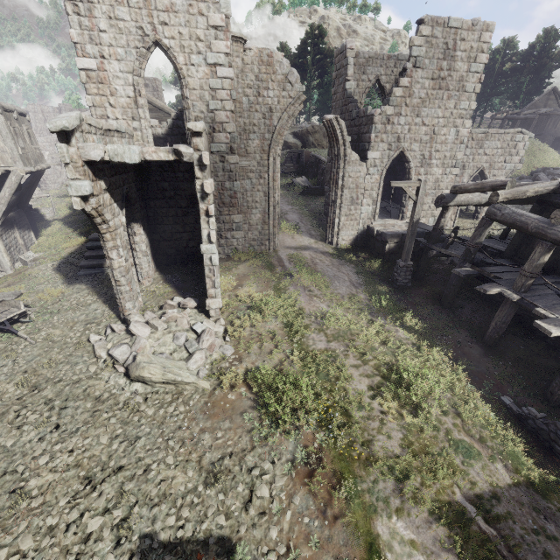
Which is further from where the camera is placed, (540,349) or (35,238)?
(35,238)

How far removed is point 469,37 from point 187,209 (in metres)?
16.4

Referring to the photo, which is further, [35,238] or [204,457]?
[35,238]

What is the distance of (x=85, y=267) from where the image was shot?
14.7 m

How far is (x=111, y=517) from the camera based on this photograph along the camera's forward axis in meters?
5.52

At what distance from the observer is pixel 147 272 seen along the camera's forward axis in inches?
509

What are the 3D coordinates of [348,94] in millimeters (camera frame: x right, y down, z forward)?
(4124, -11112, 16812)

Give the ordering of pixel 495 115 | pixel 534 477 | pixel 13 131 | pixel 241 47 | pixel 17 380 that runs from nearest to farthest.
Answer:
pixel 534 477, pixel 17 380, pixel 241 47, pixel 13 131, pixel 495 115

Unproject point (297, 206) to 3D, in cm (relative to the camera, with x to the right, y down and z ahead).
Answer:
(144, -624, 2362)

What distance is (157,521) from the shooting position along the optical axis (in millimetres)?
5469

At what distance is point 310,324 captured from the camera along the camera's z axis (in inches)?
416

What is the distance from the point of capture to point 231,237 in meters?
14.9

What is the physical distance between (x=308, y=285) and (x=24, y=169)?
1540 centimetres

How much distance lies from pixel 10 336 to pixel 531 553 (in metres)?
15.6

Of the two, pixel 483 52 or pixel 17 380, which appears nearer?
pixel 17 380

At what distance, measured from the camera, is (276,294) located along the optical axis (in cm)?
1241

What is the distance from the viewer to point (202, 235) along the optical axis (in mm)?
9930

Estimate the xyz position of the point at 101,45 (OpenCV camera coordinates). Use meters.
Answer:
(-6.96, -9.11, 10.90)

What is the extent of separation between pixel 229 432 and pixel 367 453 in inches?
133

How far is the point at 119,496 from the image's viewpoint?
19.1 feet

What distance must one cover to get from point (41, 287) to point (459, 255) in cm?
1891

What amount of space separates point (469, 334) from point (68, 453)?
12.8m

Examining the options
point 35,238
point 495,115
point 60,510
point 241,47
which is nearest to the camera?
point 60,510
